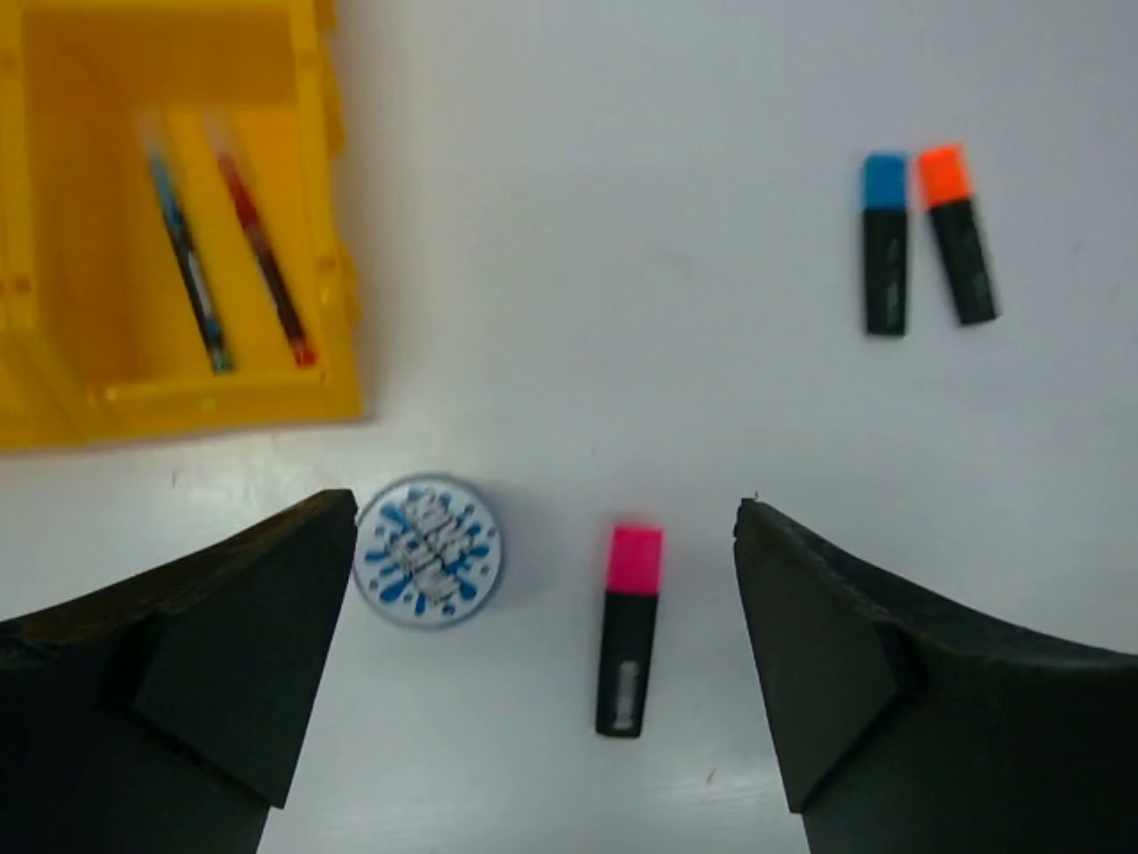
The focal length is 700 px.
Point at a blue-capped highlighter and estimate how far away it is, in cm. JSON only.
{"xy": [882, 177], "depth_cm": 39.7}
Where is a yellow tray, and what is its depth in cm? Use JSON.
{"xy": [100, 330], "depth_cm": 31.8}
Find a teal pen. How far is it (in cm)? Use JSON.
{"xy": [168, 200], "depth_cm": 34.2}
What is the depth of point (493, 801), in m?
0.341
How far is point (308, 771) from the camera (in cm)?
32.9
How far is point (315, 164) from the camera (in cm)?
28.9
